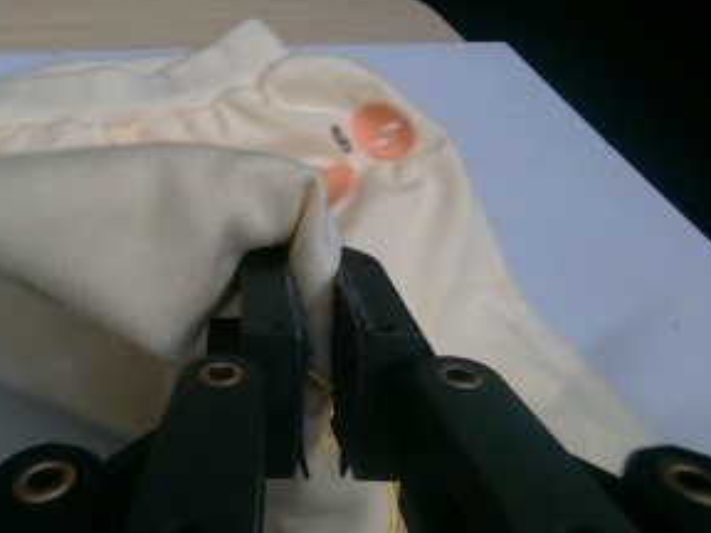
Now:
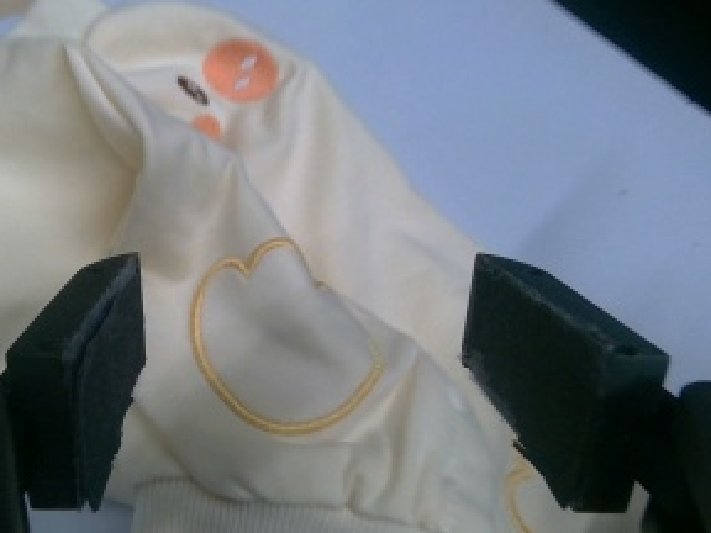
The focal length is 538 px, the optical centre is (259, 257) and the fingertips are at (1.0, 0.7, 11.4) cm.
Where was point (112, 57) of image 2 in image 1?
[283, 96]
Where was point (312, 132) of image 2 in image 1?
[435, 198]
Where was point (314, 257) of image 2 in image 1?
[418, 314]
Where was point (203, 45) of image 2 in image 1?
[357, 101]
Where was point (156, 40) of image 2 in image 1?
[322, 89]
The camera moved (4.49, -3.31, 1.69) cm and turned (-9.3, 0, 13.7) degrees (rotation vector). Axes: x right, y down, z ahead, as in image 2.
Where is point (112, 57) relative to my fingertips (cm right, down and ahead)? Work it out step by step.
Same point in image 1: (283, 96)
Lens distortion: small
Without the rotation = (283, 96) rotated by (9.3, 0, -13.7) degrees = (232, -5)
Disparity in x = 232 - 112 = 120 px
Pixels from centre = 232 - 259 = -27 px
Depth = (focal length · move right - pixels from centre · move ahead) / disparity = (538 · 4.49 - (-27) · 1.69) / 120 = (2415.62 - (-45.63)) / 120 = 2461.25 / 120 = 20.5 cm
Right of the camera = (x - centre x) · depth / focal length = (112 - 259) · 20.5 / 538 = -5.6 cm
Down from the camera = (y - centre y) · depth / focal length = (57 - 257) · 20.5 / 538 = -7.6 cm
Offset = (right, down, depth) - fingertips = (-5.6, -7.6, 20.5) - (1.0, 0.7, 11.4) = (-6.6, -8.3, 9.1) cm
Between the fingers? no
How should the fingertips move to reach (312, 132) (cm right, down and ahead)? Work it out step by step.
Same point in image 1: (435, 198)
Lens distortion: small
Without the rotation = (435, 198) rotated by (9.3, 0, -13.7) degrees = (411, 66)
Disparity in x = 411 - 312 = 99 px
Pixels from centre = 411 - 259 = 152 px
Depth = (focal length · move right - pixels from centre · move ahead) / disparity = (538 · 4.49 - 152 · 1.69) / 99 = (2415.62 - 256.88) / 99 = 2158.74 / 99 = 21.8 cm
Right of the camera = (x - centre x) · depth / focal length = (312 - 259) · 21.8 / 538 = 2.1 cm
Down from the camera = (y - centre y) · depth / focal length = (132 - 257) · 21.8 / 538 = -5.1 cm
Offset = (right, down, depth) - fingertips = (2.1, -5.1, 21.8) - (1.0, 0.7, 11.4) = (1.1, -5.8, 10.4) cm
Between the fingers? no
